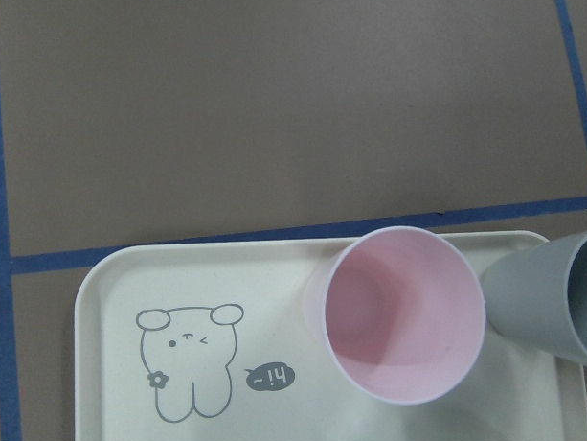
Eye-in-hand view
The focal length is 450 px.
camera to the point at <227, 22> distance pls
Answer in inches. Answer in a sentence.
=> It's 11.3 inches away.
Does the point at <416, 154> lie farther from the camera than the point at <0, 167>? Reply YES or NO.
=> YES
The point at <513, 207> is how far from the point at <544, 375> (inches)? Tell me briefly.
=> approx 4.4 inches
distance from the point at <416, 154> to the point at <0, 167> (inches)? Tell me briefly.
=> Roughly 9.9 inches in a straight line.
